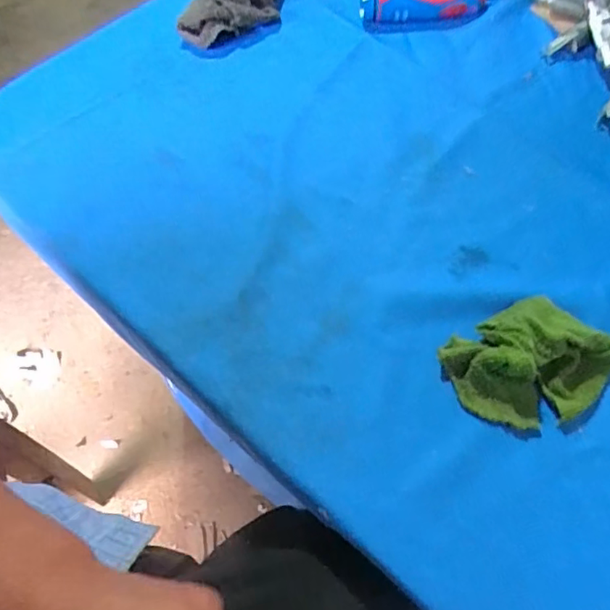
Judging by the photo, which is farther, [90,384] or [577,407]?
[90,384]

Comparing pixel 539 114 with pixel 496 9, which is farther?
pixel 496 9

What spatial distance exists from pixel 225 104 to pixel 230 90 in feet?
0.06

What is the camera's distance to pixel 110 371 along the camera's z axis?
1.11m

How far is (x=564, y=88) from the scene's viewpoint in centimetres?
55.7

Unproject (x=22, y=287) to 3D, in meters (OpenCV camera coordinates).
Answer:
(-0.606, -0.037, 1.211)

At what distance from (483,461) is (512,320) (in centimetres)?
10.0

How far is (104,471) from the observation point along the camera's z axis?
103.0cm

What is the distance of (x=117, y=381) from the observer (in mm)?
1099

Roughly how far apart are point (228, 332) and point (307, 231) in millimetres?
110

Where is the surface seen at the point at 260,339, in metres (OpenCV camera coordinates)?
(-0.034, 0.026, 0.426)

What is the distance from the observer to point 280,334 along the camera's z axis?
16.85 inches

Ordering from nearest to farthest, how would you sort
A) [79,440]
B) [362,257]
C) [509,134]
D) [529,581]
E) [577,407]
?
1. [529,581]
2. [577,407]
3. [362,257]
4. [509,134]
5. [79,440]

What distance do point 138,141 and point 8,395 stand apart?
784 mm

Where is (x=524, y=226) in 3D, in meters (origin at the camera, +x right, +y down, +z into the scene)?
(0.180, -0.064, 0.474)

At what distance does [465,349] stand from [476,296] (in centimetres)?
5.6

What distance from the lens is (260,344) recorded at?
0.42m

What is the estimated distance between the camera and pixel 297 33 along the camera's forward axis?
61.1 centimetres

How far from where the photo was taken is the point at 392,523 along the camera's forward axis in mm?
357

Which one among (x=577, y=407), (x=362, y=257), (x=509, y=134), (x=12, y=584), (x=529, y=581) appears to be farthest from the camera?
(x=509, y=134)

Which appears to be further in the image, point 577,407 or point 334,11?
point 334,11

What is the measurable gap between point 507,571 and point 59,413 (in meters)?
0.95

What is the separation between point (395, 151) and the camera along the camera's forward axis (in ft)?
1.71
